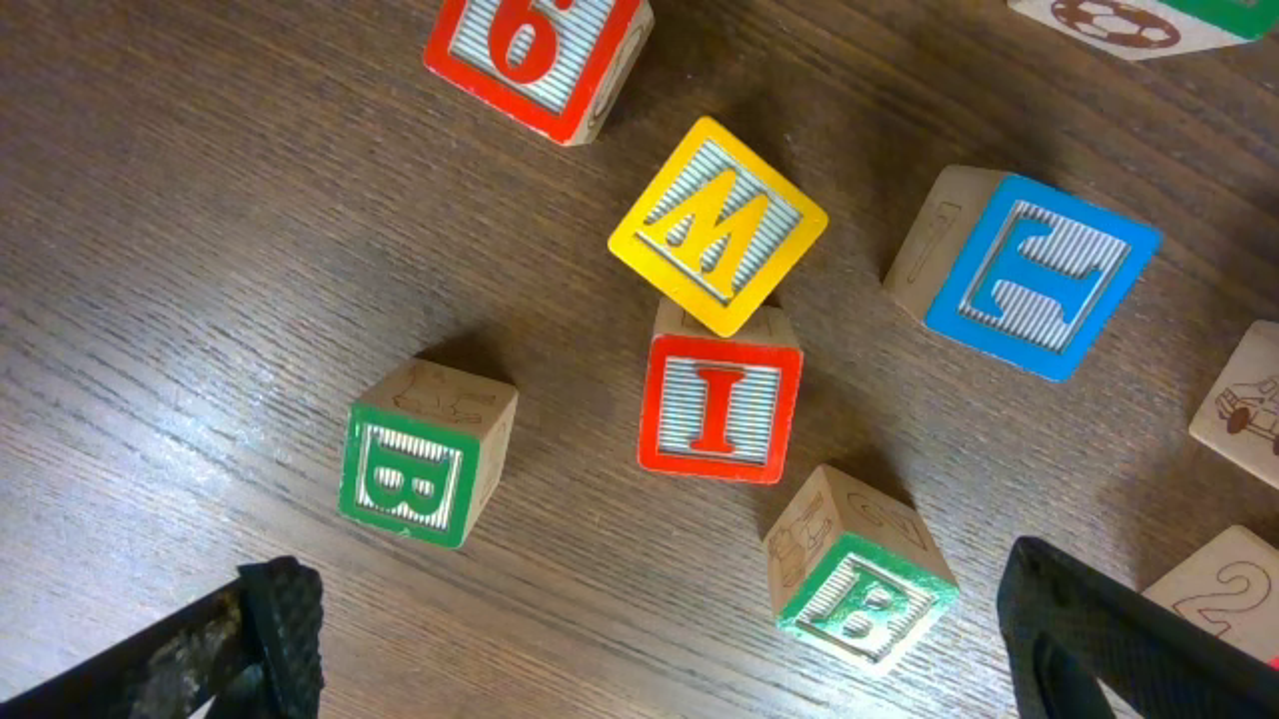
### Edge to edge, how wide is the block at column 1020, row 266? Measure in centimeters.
3.9 centimeters

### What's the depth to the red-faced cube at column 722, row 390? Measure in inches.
5.1 inches

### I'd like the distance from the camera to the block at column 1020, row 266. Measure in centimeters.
11.6 centimeters

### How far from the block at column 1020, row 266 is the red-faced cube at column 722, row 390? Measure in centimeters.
5.8 centimeters

